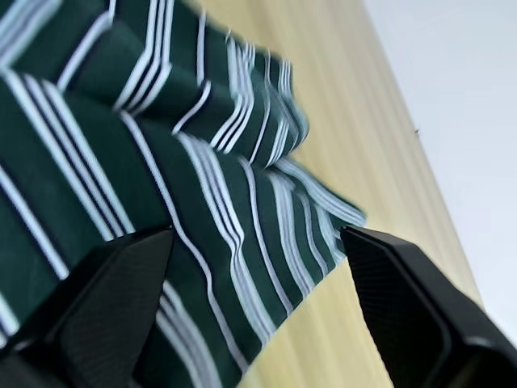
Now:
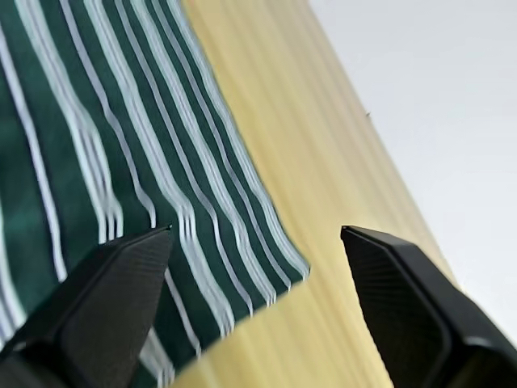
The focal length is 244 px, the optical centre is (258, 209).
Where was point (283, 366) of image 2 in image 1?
out of view
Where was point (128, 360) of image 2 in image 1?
on the gripper
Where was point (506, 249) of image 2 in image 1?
out of view
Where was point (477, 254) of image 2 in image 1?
[514, 290]
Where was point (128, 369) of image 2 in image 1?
on the gripper
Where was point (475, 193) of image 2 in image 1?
out of view
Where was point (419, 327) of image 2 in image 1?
on the gripper
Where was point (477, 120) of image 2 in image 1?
out of view
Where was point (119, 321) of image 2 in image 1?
on the gripper
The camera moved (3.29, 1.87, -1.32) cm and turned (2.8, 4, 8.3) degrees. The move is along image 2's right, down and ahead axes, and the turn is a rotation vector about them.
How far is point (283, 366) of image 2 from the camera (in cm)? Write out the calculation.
Same point in image 1: out of view, so can't triangulate
Estimated depth ≈ 15.3 cm
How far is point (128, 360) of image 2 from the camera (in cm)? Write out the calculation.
Same point in image 1: it moves with the camera, so can't triangulate
Estimated depth ≈ 7.0 cm
